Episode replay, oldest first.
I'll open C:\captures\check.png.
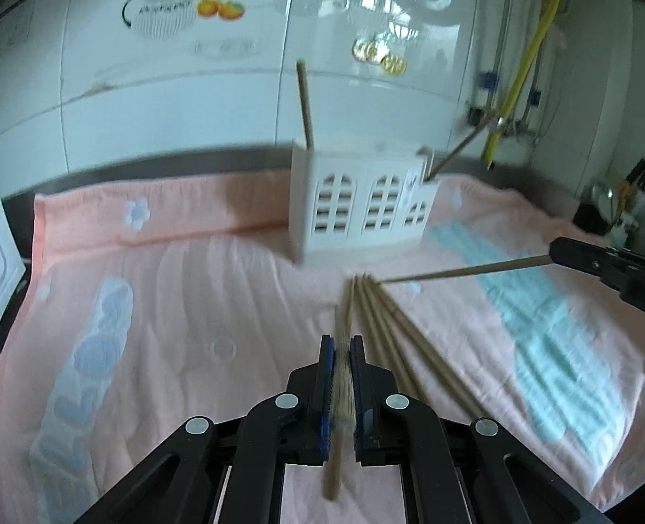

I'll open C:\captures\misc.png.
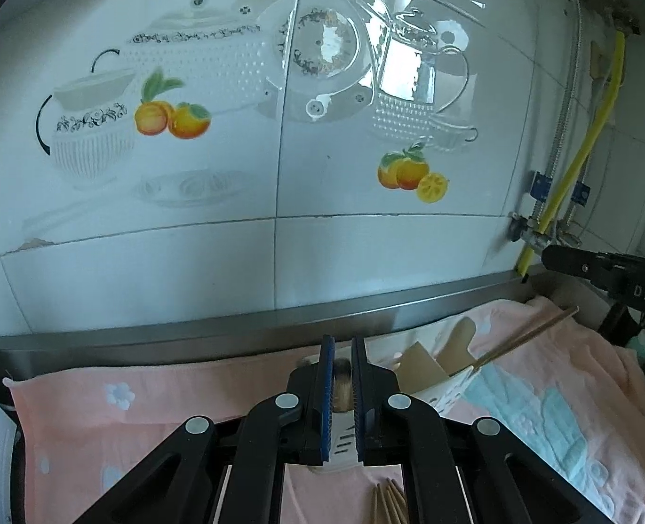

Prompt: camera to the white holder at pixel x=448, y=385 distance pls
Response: approximately 222 mm

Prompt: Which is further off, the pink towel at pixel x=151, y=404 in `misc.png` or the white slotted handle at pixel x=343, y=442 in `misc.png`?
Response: the pink towel

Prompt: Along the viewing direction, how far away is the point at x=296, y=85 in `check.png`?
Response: approximately 355 mm

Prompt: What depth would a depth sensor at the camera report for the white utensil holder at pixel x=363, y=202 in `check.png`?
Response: approximately 319 mm

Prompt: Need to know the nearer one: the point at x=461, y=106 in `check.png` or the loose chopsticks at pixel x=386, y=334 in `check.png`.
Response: the loose chopsticks at pixel x=386, y=334 in `check.png`

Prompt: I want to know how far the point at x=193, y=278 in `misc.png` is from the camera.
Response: approximately 266 mm

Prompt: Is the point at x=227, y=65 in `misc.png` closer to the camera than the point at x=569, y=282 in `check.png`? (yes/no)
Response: yes

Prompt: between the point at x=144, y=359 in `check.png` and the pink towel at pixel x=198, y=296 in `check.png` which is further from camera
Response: the pink towel at pixel x=198, y=296 in `check.png`

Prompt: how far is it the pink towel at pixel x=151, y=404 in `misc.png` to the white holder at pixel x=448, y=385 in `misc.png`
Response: approximately 321 mm

